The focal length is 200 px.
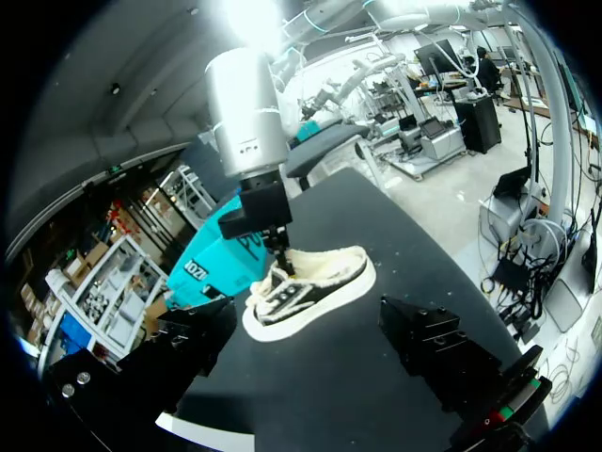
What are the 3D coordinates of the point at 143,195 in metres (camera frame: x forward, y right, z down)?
(2.955, -3.291, -0.733)

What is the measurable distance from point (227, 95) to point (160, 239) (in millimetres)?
3677

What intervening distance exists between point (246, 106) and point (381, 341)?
0.35m

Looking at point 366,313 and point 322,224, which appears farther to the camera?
point 322,224

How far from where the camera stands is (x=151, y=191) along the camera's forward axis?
3.17 m

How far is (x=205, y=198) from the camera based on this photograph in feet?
12.15

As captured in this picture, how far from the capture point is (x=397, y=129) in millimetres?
2575

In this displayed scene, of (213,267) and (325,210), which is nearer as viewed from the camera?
(213,267)

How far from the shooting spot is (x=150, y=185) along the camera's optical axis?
3.21 meters

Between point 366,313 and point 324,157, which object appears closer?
point 366,313

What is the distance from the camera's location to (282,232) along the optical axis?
28.3cm

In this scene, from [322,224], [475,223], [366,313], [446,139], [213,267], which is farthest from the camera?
[446,139]

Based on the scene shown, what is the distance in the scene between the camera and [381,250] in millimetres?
353

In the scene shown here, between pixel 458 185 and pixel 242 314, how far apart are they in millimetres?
1737

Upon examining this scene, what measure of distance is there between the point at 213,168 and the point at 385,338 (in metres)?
1.96

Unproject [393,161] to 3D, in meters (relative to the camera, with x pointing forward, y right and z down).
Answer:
(2.043, 1.001, -0.810)

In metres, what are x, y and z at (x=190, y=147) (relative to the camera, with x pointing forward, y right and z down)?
(1.601, -1.154, -0.837)

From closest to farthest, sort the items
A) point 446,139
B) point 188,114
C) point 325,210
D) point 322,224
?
point 322,224 → point 325,210 → point 446,139 → point 188,114

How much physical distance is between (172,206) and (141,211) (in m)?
0.78

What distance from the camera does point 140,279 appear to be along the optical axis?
1772mm

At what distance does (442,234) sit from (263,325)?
4.067 feet

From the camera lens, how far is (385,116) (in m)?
2.76

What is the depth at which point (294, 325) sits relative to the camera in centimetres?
31.3
